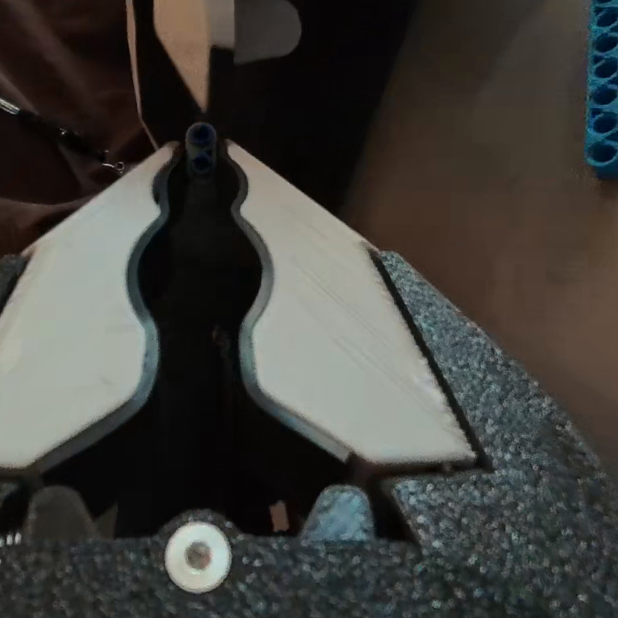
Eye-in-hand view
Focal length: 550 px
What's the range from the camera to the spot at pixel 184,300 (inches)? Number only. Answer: 8.2
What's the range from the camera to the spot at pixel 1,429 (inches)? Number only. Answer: 2.6
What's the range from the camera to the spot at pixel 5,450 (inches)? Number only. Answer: 2.5
